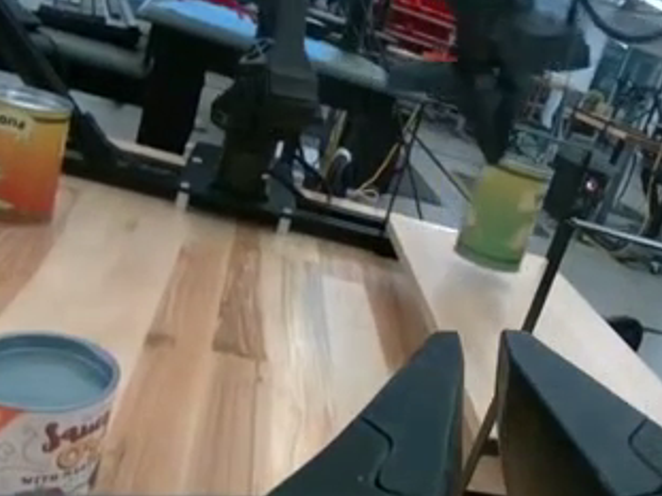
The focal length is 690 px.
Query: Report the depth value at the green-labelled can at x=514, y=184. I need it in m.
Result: 0.66
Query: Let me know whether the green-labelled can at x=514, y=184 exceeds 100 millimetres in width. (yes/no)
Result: No.
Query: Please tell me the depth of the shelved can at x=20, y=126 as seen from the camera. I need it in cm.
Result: 56
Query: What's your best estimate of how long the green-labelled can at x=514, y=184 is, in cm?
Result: 11
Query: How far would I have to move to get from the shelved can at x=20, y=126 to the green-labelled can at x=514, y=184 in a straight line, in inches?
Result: 17
